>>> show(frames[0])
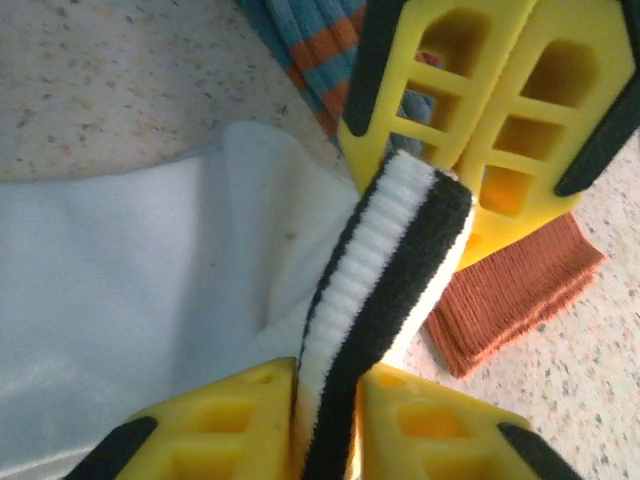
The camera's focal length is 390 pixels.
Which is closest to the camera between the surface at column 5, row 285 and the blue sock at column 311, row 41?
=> The surface at column 5, row 285.
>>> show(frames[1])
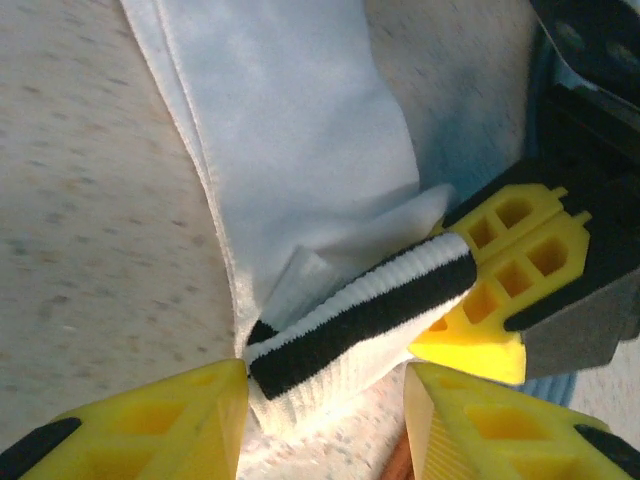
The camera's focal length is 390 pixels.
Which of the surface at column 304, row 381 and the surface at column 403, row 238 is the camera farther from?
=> The surface at column 403, row 238.
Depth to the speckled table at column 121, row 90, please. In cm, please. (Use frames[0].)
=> 13 centimetres.
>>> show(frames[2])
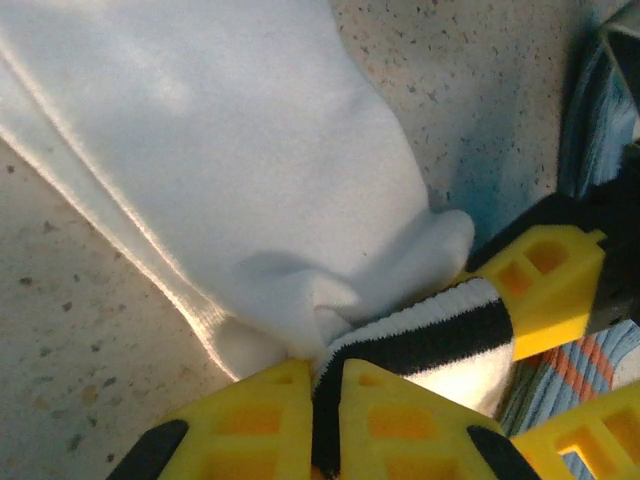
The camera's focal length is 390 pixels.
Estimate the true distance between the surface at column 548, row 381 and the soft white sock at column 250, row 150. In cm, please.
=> 16 centimetres.
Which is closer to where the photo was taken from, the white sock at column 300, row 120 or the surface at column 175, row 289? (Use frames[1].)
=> The surface at column 175, row 289.
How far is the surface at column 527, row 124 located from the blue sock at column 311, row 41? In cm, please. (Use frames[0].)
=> 9 centimetres.
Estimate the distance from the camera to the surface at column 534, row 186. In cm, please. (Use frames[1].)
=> 12 centimetres.
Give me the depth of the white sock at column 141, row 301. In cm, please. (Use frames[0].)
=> 12 centimetres.
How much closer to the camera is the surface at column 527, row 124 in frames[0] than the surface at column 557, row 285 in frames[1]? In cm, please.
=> 3 centimetres.
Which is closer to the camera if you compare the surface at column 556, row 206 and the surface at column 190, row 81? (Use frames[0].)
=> The surface at column 556, row 206.
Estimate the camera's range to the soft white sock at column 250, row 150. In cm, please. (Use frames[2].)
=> 10 centimetres.
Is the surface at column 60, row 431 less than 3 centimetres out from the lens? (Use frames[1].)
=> No.
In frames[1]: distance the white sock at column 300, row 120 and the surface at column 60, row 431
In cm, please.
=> 11 centimetres.
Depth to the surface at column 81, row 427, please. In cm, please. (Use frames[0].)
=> 11 centimetres.
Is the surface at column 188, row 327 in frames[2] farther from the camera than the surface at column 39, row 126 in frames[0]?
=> No.
